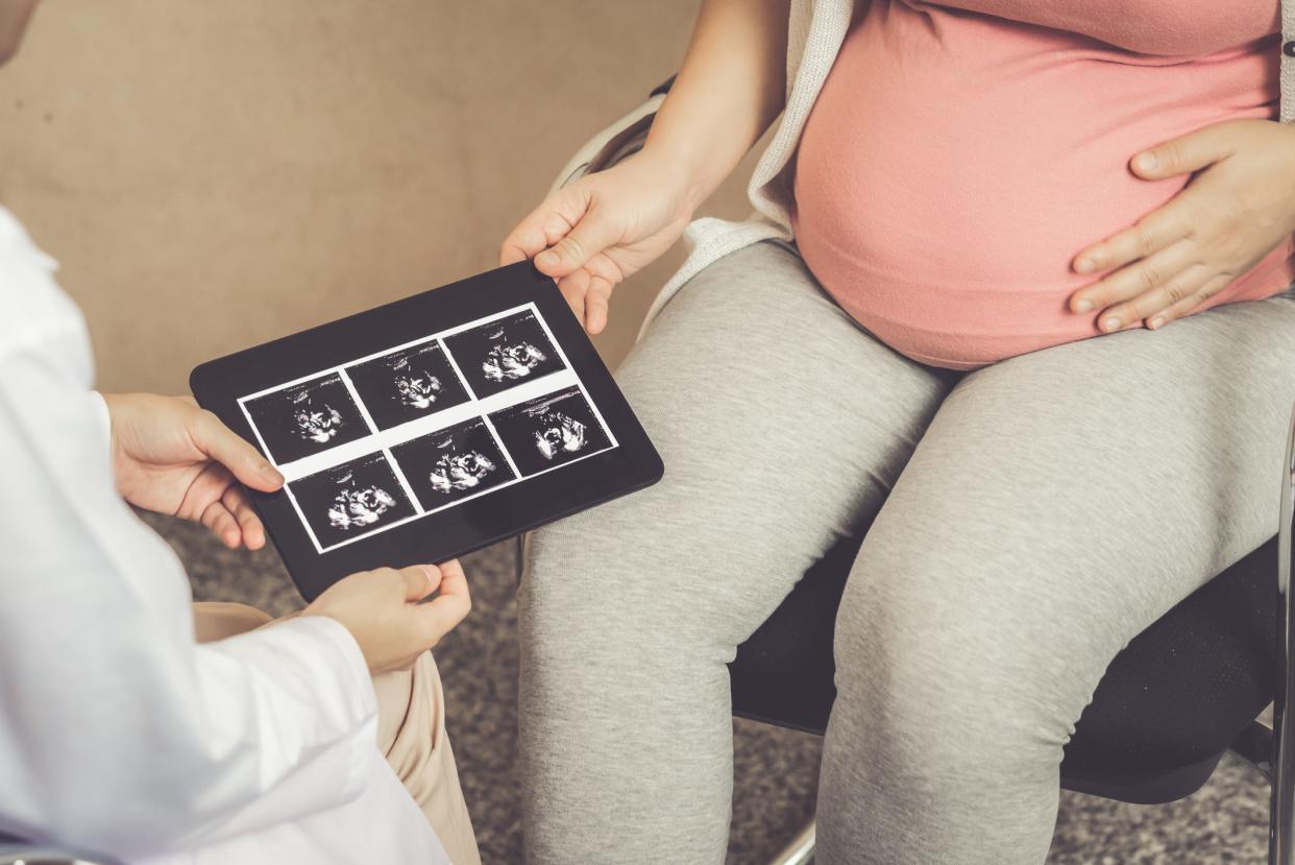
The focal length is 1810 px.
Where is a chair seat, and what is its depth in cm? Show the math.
Position in the image: (1125, 710)
Opposite edges: (733, 663), (1273, 690)
Span in the image = sqrt((1273 - 733)^2 + (690 - 663)^2) = 541 px
Physical span: about 33.0 cm
Distance from the camera = focal length * physical span / span in the image = 1810 * 33.0 / 541 = 110.4 cm
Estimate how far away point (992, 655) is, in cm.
105.5
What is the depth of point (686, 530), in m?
1.144
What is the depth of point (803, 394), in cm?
120.2
